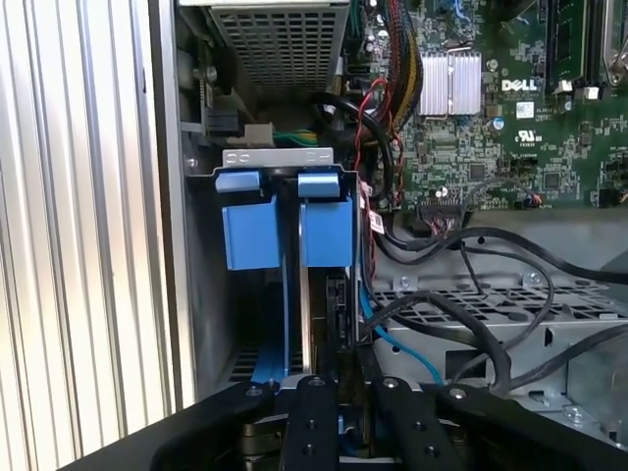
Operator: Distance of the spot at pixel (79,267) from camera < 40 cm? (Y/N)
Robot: Y
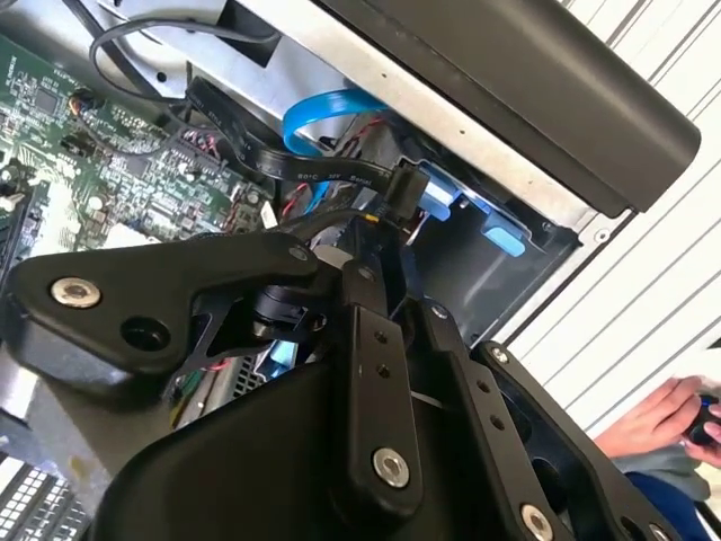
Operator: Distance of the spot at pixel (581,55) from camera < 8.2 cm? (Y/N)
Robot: N
